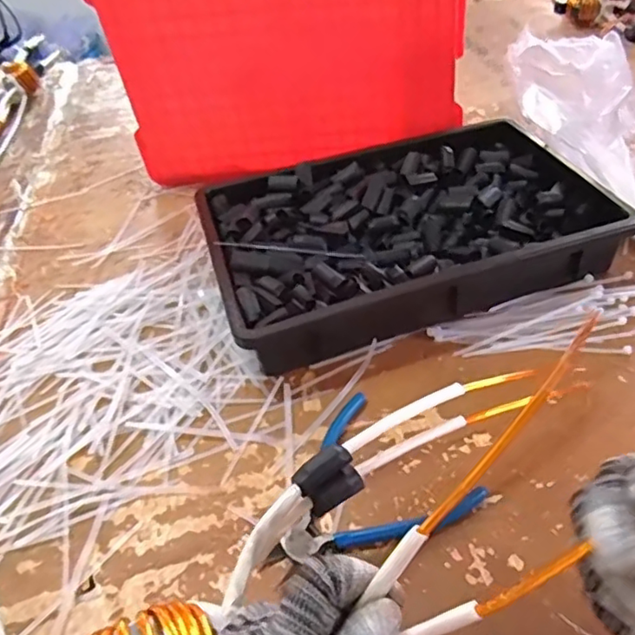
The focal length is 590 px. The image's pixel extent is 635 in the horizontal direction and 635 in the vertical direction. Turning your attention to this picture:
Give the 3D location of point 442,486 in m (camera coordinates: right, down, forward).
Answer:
(0.089, 0.119, 0.407)

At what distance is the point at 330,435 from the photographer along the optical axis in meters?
0.446

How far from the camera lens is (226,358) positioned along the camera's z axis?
0.520 m

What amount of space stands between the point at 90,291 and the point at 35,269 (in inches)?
3.52

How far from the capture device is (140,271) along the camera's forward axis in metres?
0.626

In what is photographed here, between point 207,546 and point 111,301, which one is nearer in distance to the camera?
point 207,546

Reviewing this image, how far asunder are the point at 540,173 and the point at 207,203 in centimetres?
34.9

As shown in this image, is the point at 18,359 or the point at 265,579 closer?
the point at 265,579

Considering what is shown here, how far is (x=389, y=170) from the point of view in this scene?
0.632 m

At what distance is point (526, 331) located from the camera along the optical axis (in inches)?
19.57

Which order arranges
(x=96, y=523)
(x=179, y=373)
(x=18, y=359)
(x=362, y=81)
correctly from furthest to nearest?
1. (x=362, y=81)
2. (x=18, y=359)
3. (x=179, y=373)
4. (x=96, y=523)

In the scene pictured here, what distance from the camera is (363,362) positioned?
0.493 metres

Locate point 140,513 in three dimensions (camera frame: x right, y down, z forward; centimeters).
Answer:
(-12.2, 13.7, 42.5)

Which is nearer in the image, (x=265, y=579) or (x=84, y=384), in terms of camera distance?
(x=265, y=579)

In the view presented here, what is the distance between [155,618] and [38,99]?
970 millimetres

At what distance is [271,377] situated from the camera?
19.59 inches

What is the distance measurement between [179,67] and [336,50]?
0.562 ft

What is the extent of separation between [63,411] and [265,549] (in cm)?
25.9

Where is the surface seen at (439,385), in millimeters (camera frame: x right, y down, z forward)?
(100, 55, 470)

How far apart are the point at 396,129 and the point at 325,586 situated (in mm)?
579

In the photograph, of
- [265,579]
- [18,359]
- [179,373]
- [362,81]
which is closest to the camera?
[265,579]

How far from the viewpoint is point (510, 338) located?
0.493 m

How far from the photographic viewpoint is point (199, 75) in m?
0.661
